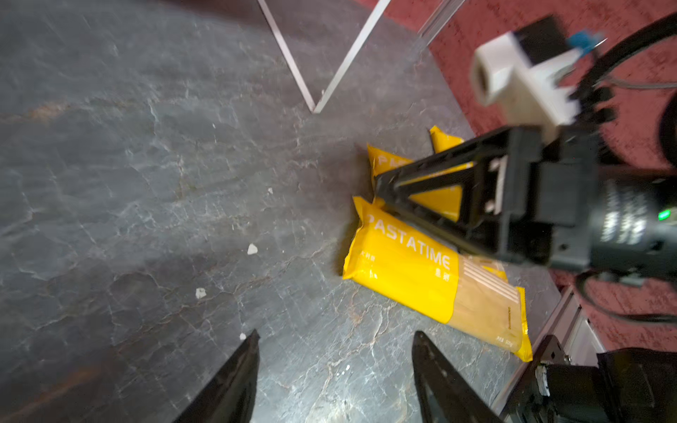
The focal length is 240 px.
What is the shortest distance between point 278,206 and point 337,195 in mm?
76

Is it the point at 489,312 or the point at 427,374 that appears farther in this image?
the point at 489,312

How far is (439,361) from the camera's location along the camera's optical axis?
2.98 inches

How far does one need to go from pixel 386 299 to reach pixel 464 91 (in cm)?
65.0

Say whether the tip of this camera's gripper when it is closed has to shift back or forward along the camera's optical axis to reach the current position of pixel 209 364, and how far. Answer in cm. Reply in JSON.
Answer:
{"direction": "forward", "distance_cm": 6.8}

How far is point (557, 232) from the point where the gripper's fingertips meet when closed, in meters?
0.109

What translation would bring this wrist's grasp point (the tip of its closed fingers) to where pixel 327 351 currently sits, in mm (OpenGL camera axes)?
(-7, -64, -112)

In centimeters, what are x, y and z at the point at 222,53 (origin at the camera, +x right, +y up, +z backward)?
(-13.0, 16.8, -27.3)

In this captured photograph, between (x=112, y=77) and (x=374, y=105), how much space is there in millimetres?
330

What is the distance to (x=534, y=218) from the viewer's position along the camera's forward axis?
0.362 ft

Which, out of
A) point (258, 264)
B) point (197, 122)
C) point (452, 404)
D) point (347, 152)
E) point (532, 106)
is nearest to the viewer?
point (452, 404)

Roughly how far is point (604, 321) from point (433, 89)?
600 millimetres

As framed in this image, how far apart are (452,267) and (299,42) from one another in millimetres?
369

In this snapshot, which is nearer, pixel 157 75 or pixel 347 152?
pixel 157 75

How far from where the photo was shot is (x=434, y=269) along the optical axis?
0.278 m

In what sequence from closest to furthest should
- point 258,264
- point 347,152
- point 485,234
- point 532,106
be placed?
point 485,234 < point 532,106 < point 258,264 < point 347,152

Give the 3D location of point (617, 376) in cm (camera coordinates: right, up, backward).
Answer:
(30.9, -17.1, -26.1)

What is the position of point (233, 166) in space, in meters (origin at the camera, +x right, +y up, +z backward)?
(-0.098, 0.039, -0.227)

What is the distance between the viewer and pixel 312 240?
0.241 m

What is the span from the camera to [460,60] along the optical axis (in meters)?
0.665

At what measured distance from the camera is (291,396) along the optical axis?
0.588ft

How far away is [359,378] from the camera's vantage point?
0.212 m

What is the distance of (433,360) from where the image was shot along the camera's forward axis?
3.00 inches

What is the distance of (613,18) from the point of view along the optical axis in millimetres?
448

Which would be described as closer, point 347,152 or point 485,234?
point 485,234

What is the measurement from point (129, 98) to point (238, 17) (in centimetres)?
19.0

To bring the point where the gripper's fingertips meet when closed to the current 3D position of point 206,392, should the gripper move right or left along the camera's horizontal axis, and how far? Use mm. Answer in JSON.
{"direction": "left", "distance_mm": 36}
